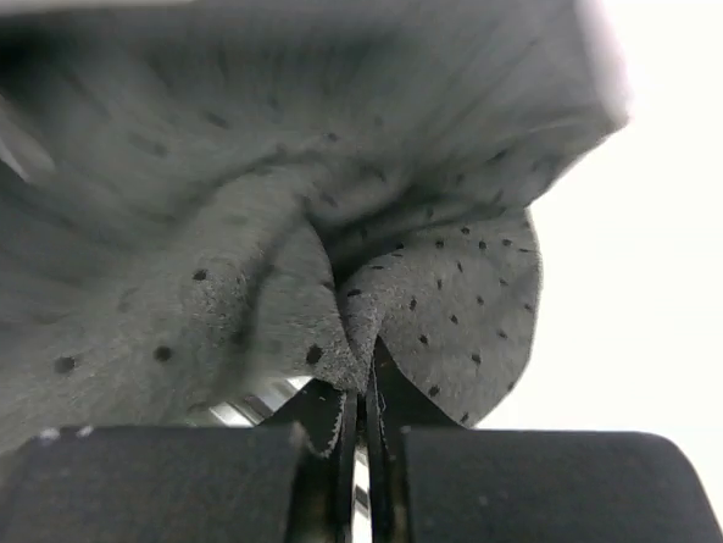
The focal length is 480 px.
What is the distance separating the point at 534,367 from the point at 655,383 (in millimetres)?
69

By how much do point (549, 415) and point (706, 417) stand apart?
0.294 feet

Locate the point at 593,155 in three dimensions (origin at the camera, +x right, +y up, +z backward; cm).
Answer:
(14.4, 7.2, -29.5)

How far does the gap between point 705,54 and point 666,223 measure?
0.127 m

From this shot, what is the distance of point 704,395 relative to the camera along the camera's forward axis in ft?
0.859

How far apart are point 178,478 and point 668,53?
39.1cm

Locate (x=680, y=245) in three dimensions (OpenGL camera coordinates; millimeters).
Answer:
(192, 15, -283)

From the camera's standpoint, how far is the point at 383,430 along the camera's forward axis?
7.7 cm

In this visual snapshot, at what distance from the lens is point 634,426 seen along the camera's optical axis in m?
0.257

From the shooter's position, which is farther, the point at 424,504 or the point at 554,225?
the point at 554,225

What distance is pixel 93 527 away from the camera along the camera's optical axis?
1.19 inches

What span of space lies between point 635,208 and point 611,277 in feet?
0.158

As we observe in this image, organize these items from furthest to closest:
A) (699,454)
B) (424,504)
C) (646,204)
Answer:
(646,204) > (699,454) > (424,504)

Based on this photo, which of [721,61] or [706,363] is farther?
[721,61]

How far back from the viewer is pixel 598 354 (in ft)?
0.873

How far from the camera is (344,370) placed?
0.340ft

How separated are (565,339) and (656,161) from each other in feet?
0.430

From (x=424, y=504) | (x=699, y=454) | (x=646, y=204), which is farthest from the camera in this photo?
(x=646, y=204)

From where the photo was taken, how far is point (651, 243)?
28.3 centimetres

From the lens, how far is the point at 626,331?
27.0 centimetres

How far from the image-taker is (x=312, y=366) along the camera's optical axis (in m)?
0.106

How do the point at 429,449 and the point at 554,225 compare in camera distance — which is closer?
the point at 429,449

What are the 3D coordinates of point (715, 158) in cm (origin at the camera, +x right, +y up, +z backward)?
(22.3, 7.2, -29.7)
